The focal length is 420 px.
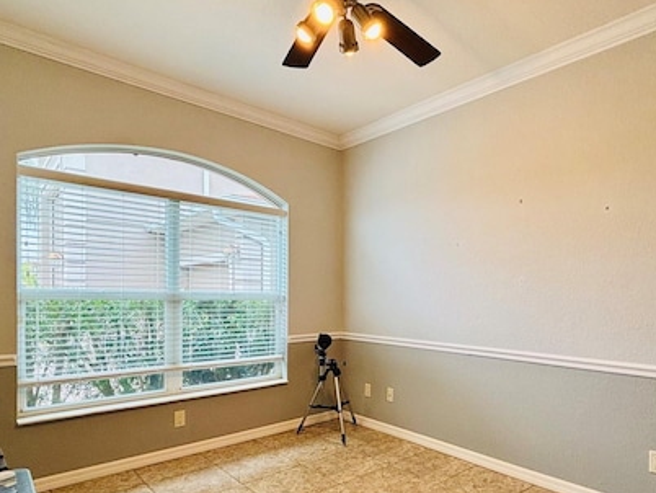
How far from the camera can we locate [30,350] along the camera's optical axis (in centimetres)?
296

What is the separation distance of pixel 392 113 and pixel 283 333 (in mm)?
2181

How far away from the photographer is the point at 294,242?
4013 mm

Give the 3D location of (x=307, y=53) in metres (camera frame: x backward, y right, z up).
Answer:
(-2.27, -0.06, 0.94)

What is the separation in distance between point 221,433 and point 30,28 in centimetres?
292

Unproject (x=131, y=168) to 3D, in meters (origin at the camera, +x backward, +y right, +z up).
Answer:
(-3.40, -1.33, 0.51)

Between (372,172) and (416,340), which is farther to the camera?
(372,172)

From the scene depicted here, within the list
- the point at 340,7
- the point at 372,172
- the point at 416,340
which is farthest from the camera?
the point at 372,172

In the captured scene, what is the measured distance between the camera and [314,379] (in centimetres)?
397

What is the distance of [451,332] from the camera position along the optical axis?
313 centimetres

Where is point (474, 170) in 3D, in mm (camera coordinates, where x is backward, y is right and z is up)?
(-3094, 1120, 561)

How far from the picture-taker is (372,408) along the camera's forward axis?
375 cm

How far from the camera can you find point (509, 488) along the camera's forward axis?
237 centimetres

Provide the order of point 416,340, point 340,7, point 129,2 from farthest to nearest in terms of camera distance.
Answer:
point 416,340 > point 129,2 > point 340,7

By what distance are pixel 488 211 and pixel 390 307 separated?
125 centimetres

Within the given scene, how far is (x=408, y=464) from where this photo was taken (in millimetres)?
2857

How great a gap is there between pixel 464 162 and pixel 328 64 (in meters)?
1.17

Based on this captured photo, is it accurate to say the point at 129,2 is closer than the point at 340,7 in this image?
No

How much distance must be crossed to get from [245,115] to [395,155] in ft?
4.20

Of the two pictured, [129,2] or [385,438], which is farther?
[385,438]

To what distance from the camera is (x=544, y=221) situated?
8.51ft

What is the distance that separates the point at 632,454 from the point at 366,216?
2845 millimetres

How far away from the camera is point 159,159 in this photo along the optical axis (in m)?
3.54
